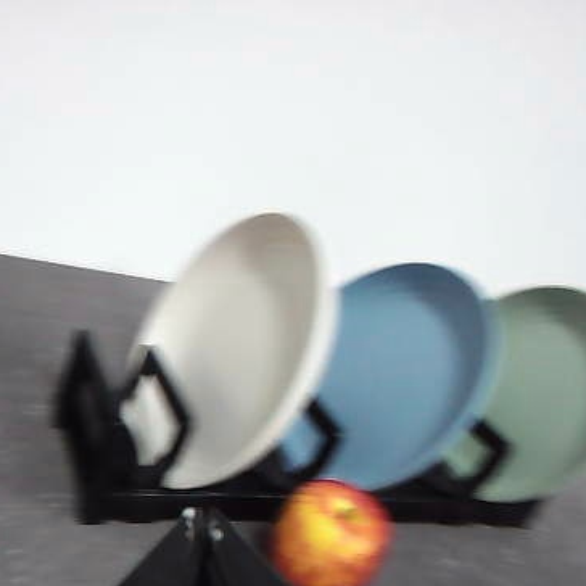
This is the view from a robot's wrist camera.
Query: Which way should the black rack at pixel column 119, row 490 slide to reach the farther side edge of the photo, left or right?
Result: Right.
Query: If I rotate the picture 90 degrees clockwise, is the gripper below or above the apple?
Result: Above.
